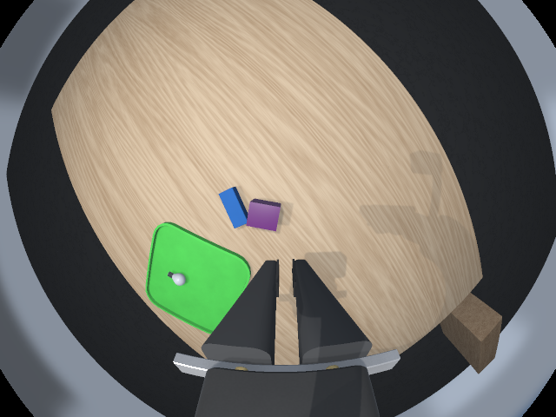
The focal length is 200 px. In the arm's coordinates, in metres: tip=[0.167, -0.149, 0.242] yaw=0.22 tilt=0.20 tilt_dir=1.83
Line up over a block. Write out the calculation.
Block: at (263, 215)
Going straight down, the gripper lands at: (285, 206)
Gap right in the picture ≈ -0.039 m
Gap up in the picture ≈ -0.006 m
Picture right, in the arm's axes = (cos(yaw), sin(yaw)) = (cos(0.22), sin(0.22)) = (0.976, 0.218)
Picture up, in the arm's axes = (-sin(yaw), cos(yaw)) = (-0.218, 0.976)
Move = gap right * picture right + gap up * picture up = -0.039 * (0.976, 0.218) + (-0.006) * (-0.218, 0.976) = (-0.037, -0.014) m
New position = tip + move = (0.167, -0.149) + (-0.037, -0.014) = (0.130, -0.163) m
Length of the move = sqrt((-0.037)^2 + (-0.014)^2) = 0.040 m
Lined up before the move (within 0.02 m)? 0.040 >= 0.02, so no
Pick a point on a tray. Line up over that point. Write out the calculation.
Tray: at (201, 273)
Going straight down, the gripper lands at: (285, 206)
Gap right in the picture ≈ -0.202 m
Gap up in the picture ≈ -0.157 m
Picture right, in the arm's axes = (cos(yaw), sin(yaw)) = (cos(0.22), sin(0.22)) = (0.976, 0.218)
Picture up, in the arm's axes = (-sin(yaw), cos(yaw)) = (-0.218, 0.976)
Move = gap right * picture right + gap up * picture up = -0.202 * (0.976, 0.218) + (-0.157) * (-0.218, 0.976) = (-0.163, -0.197) m
New position = tip + move = (0.167, -0.149) + (-0.163, -0.197) = (0.004, -0.346) m
Length of the move = sqrt((-0.163)^2 + (-0.197)^2) = 0.256 m
Lined up before the move (within 0.02 m)? 0.256 >= 0.02, so no
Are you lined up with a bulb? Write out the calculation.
Bulb: at (177, 278)
Going straight down, the gripper lands at: (285, 206)
Gap right in the picture ≈ -0.258 m
Gap up in the picture ≈ -0.163 m
Picture right, in the arm's axes = (cos(yaw), sin(yaw)) = (cos(0.22), sin(0.22)) = (0.976, 0.218)
Picture up, in the arm's axes = (-sin(yaw), cos(yaw)) = (-0.218, 0.976)
Move = gap right * picture right + gap up * picture up = -0.258 * (0.976, 0.218) + (-0.163) * (-0.218, 0.976) = (-0.216, -0.215) m
New position = tip + move = (0.167, -0.149) + (-0.216, -0.215) = (-0.049, -0.364) m
Length of the move = sqrt((-0.216)^2 + (-0.215)^2) = 0.305 m
Lined up (within 0.02 m)? 0.305 >= 0.02, so no
